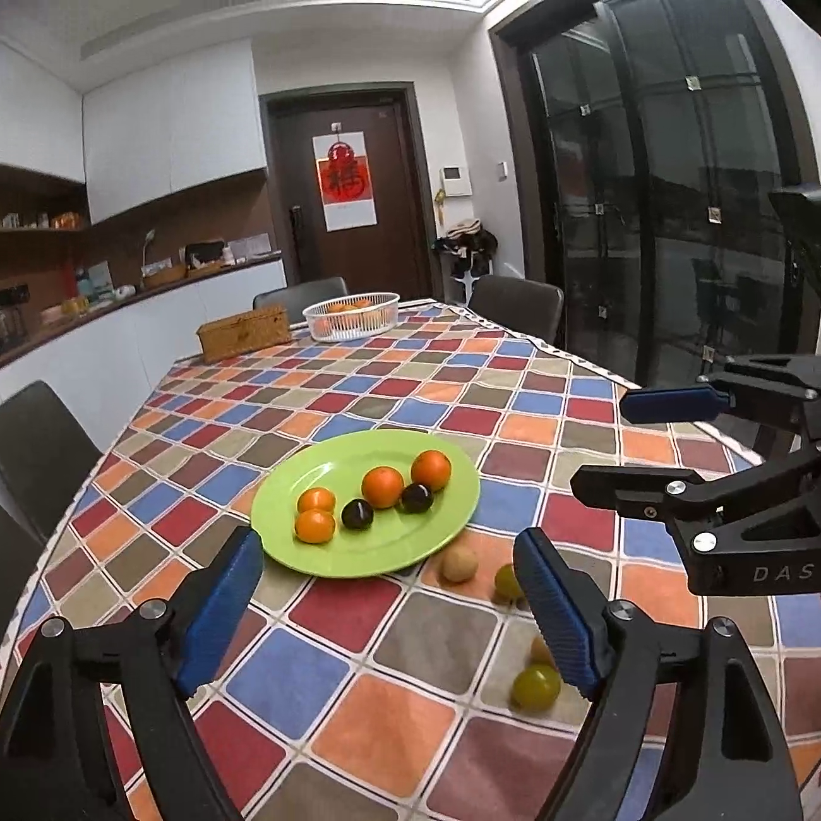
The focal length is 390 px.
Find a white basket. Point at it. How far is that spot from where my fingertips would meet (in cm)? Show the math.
Where the fingertips would meet: at (387, 530), depth ≈ 13.1 cm
White basket: at (355, 323), depth ≈ 95.2 cm
Forward = object depth - fingertip depth = 95.2 - 13.1 = 82.1 cm
Right of the fingertips ≈ -8.3 cm
Down from the fingertips ≈ -30.1 cm
Total distance = √(forward² + right² + down²) = √(82.1² + (-8.3)² + (-30.1)²) = 87.8 cm
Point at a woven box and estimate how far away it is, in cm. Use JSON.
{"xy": [225, 337], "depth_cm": 95.4}
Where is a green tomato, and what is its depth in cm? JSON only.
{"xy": [537, 685], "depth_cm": 17.0}
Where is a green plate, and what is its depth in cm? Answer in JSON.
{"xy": [337, 463], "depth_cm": 42.8}
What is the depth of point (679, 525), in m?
0.09
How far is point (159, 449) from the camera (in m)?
0.55
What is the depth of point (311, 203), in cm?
210.8
